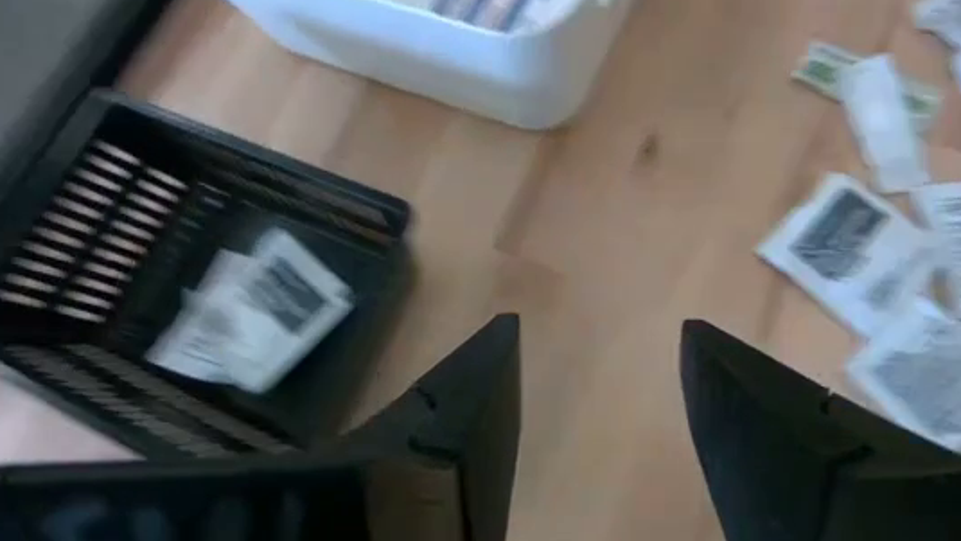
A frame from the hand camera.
Q1. If you cut the picture in two and binned the half with the black bin at (148, 191), which half, left or right, did you bin? Format: JSON
A1. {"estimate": "left"}

Q2. If someone looks at a mirrored copy of this photo, which side, left or right, should they search for the black bin at (148, 191)? Format: JSON
A2. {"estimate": "right"}

